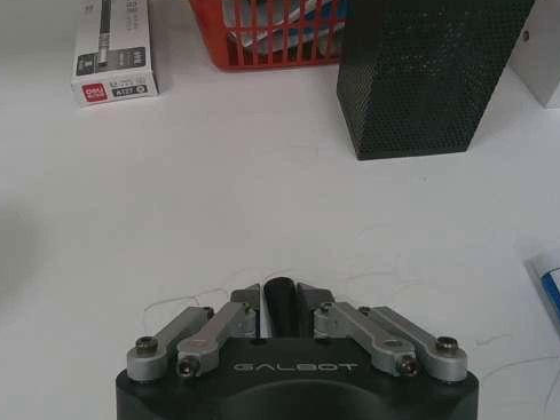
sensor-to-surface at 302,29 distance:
31.1 centimetres.
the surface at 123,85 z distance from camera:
31.1 centimetres.
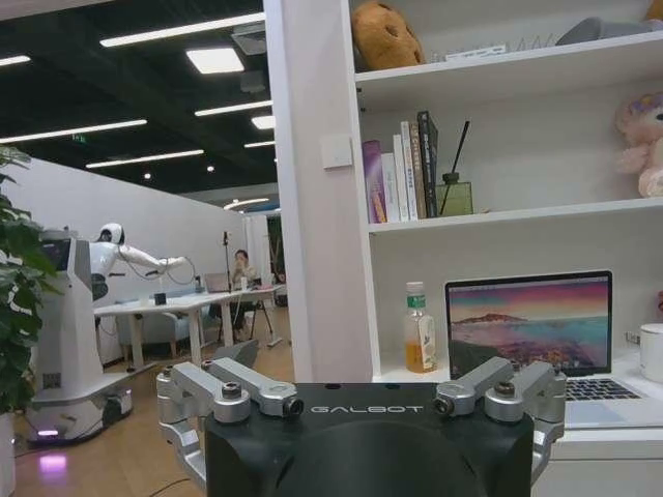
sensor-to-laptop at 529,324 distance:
77.0 centimetres.
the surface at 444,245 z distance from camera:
113.3 centimetres.
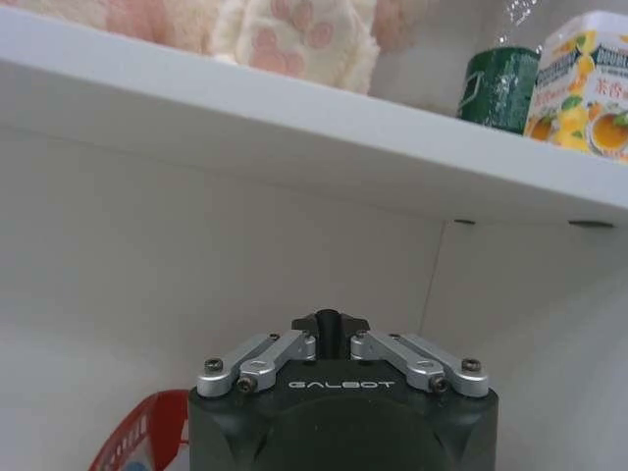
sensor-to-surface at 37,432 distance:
36.7 centimetres.
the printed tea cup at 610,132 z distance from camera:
18.6 centimetres.
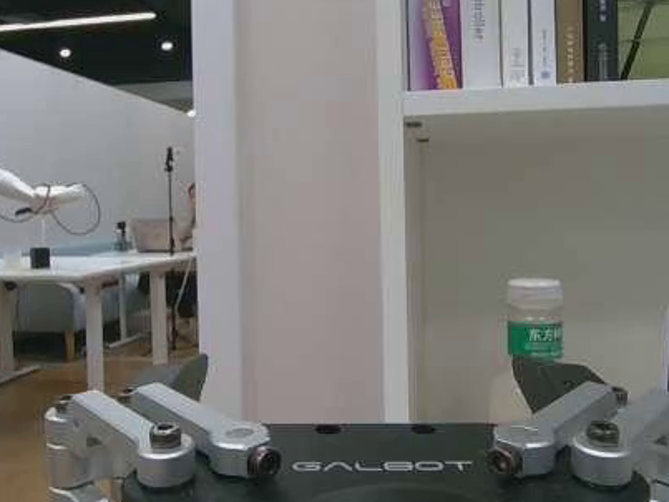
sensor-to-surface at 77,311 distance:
407.9 centimetres.
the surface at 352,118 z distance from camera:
72.8 centimetres.
